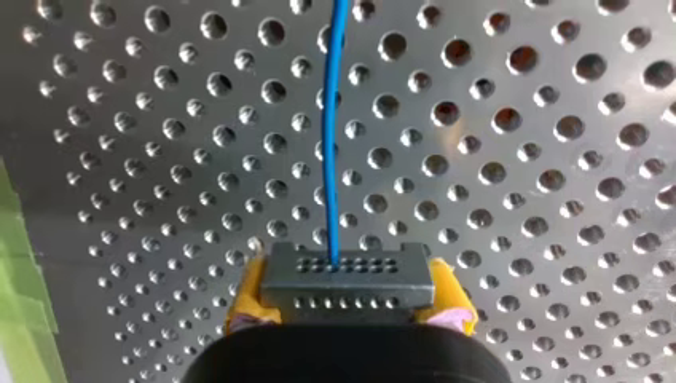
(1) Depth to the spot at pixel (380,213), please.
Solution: about 191mm
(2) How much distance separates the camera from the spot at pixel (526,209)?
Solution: about 178mm
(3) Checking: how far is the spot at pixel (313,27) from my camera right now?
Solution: about 156mm
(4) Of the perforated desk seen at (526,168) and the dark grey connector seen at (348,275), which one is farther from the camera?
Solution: the perforated desk
